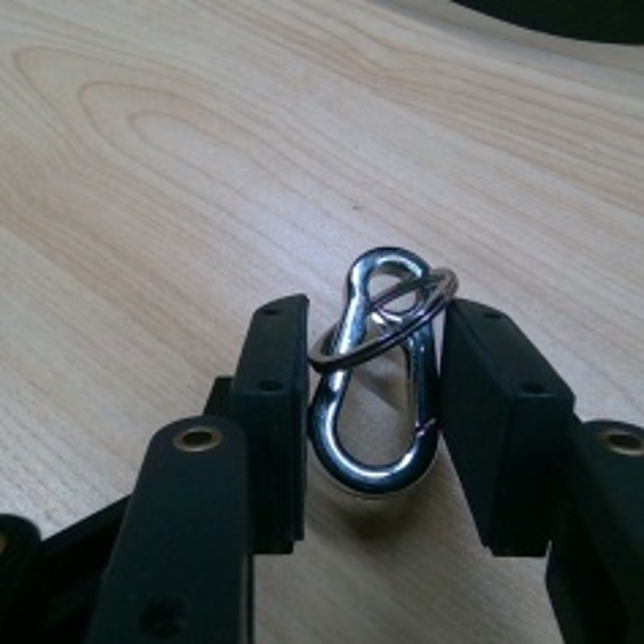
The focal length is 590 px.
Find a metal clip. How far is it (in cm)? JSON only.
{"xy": [346, 346], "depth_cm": 9.6}
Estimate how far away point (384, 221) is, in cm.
14.2
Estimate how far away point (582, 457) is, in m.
0.065
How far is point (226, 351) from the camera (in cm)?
12.7
